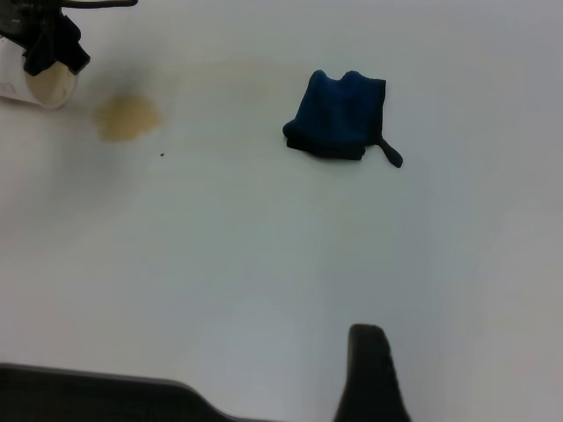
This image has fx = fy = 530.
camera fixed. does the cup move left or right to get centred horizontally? right
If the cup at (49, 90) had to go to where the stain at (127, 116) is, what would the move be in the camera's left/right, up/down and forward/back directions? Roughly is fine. right 0.09 m / down 0.03 m / forward 0.01 m
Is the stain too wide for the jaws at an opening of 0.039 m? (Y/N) Y
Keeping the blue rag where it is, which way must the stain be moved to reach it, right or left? right
